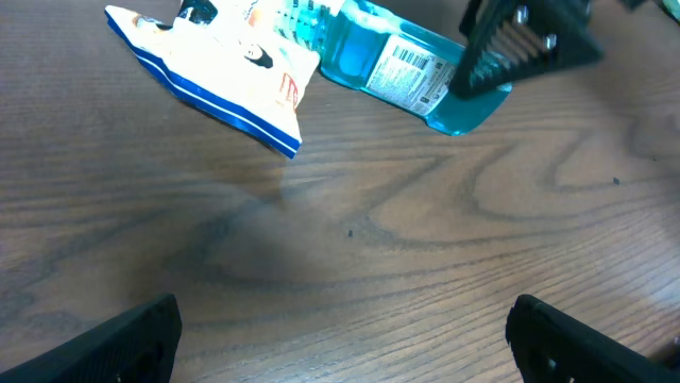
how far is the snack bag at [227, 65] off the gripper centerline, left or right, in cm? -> left by 6.3 centimetres
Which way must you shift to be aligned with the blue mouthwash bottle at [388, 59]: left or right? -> right
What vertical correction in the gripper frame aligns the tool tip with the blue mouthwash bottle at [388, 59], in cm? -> up by 4.8 centimetres
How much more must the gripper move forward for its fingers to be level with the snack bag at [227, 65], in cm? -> 13.0 centimetres
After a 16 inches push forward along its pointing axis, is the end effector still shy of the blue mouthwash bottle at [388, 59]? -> no
